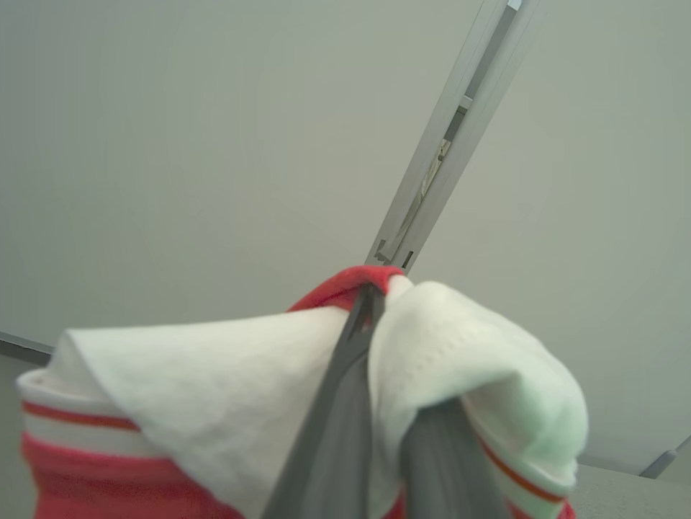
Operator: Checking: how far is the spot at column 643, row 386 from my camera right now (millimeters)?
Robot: roughly 777 millimeters
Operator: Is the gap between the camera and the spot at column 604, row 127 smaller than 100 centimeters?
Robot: yes
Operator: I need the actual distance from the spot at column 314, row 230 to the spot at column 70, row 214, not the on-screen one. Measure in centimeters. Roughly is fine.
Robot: roughly 39 centimeters
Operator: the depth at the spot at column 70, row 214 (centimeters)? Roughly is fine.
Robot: roughly 58 centimeters
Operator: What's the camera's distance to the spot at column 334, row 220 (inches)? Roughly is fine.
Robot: roughly 24 inches
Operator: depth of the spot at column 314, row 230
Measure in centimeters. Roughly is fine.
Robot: roughly 60 centimeters
